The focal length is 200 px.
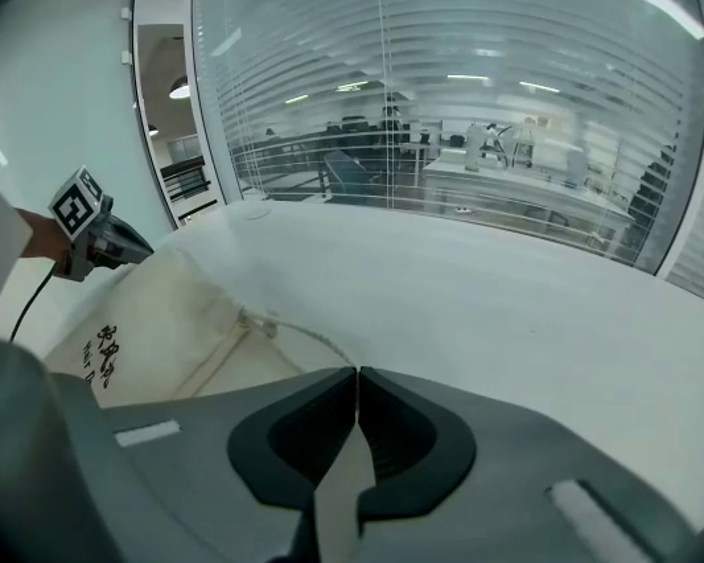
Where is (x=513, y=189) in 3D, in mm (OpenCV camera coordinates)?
(246, -139, 235)

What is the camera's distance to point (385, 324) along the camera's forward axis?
0.165m

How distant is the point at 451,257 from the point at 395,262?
0.071m

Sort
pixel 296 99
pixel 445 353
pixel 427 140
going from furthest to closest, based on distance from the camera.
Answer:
pixel 296 99
pixel 427 140
pixel 445 353

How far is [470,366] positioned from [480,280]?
104mm

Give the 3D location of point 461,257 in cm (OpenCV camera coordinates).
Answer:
(13.6, -3.0, 22.6)

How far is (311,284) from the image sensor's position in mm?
212

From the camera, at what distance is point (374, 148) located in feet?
0.999

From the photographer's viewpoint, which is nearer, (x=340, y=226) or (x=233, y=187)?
(x=340, y=226)

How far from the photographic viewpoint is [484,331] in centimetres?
14.6

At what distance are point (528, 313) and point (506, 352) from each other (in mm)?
57

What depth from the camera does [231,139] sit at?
1.439ft

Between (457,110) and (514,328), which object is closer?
(514,328)

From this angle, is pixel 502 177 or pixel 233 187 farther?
pixel 233 187

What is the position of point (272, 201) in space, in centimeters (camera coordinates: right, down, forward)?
(-20.5, -20.4, 47.5)

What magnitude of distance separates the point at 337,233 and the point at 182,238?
1.130ft

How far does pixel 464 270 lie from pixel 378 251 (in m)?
0.106

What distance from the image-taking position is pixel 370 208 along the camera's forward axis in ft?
1.215

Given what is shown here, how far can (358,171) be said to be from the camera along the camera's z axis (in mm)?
342

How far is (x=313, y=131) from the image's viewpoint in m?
0.338

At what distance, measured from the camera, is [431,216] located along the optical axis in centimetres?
32.3

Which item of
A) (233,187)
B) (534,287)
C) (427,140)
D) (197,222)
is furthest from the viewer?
(233,187)

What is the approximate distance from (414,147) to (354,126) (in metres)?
0.115
